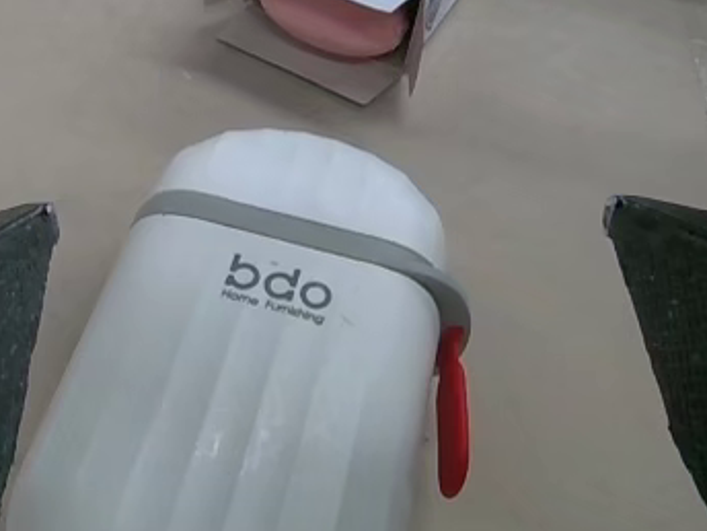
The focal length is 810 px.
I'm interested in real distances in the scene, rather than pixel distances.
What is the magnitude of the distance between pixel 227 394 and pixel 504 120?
0.481 feet

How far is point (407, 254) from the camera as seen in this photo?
0.16m

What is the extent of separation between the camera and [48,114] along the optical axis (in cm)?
21.3

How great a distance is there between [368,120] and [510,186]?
45 mm

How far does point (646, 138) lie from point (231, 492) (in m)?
0.18

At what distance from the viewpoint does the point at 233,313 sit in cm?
14.0

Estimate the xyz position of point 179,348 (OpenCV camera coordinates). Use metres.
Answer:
(-0.029, 0.014, 0.135)

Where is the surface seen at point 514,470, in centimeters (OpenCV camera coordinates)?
(3.3, 4.1, 17.3)

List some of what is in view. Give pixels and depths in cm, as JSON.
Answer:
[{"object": "pink soap bar", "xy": [333, 19], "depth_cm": 23.4}]

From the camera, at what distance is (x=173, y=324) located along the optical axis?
13.7 cm

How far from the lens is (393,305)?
0.15 meters

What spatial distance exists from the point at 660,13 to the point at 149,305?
0.24 m

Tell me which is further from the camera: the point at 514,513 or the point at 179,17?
the point at 179,17

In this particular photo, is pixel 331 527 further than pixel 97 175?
No

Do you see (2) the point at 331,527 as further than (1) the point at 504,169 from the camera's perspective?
No

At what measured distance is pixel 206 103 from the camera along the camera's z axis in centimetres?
22.7

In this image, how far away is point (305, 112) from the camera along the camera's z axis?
23.2 cm

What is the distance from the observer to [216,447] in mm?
125
